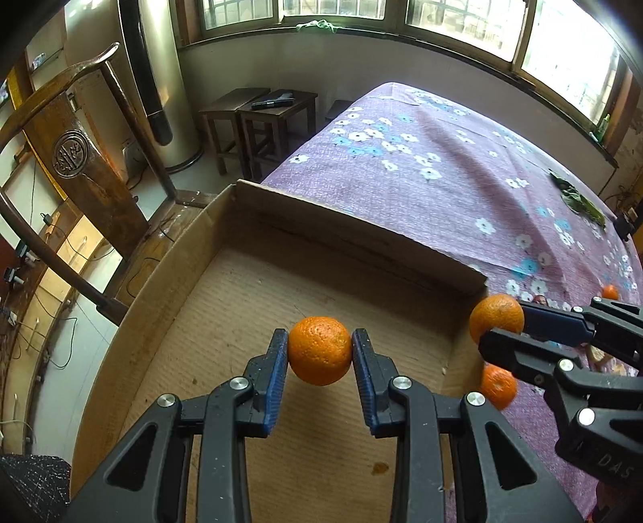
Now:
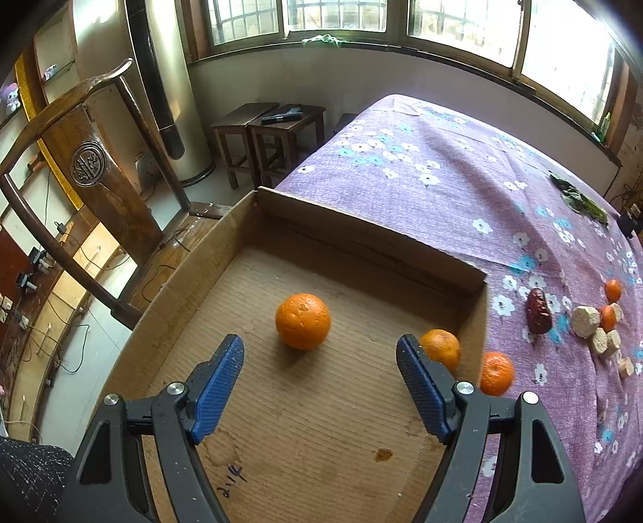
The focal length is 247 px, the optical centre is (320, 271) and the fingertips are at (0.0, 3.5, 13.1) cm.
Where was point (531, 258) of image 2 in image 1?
[534, 261]
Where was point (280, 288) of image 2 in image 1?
[262, 293]
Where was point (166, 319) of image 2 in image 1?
[142, 332]
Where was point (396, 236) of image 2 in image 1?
[396, 237]
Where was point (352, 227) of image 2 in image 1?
[346, 226]
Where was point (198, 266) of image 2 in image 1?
[172, 272]
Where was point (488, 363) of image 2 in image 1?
[493, 377]
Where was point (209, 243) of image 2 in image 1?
[184, 246]
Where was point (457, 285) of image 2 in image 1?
[455, 288]
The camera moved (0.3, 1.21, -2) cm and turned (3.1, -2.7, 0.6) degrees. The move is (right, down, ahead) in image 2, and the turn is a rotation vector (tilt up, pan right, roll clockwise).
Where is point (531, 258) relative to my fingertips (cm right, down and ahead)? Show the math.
Match in image 1: (534, 261)
Lens distortion: too large to triangulate
Estimated depth ~ 20.7 cm
Right of the camera ~ 24.3 cm
Down from the camera ~ -1.5 cm
From the fingertips = (right, down, depth) - fingertips = (24.3, -1.5, 20.7) - (0.0, 3.5, 13.1) = (24.3, -5.0, 7.6) cm
If I closed now, would that point be between the fingertips? no
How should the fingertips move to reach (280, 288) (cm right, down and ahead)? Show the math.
Match in image 1: (262, 293)
Lens distortion: small
Without the rotation = (262, 293) rotated by (-3.1, 2.7, -0.6) degrees = (274, 307)
Shift in y = 307 - 288 = 19 px
Pixels from centre = 307 - 271 = 36 px
Depth = (focal length * move down - pixels from centre * move ahead) / shift = (247 * 1.21 - 36 * (-2)) / 19 = (298.87 - (-72)) / 19 = 370.87 / 19 = 19.5 cm
Right of the camera = (x - centre x) * depth / focal length = (280 - 320) * 19.5 / 247 = -3.2 cm
Down from the camera = (y - centre y) * depth / focal length = (288 - 271) * 19.5 / 247 = 1.3 cm
From the fingertips = (right, down, depth) - fingertips = (-3.2, 1.3, 19.5) - (0.0, 3.5, 13.1) = (-3.2, -2.2, 6.4) cm
If I closed now, would that point be between the fingertips? no
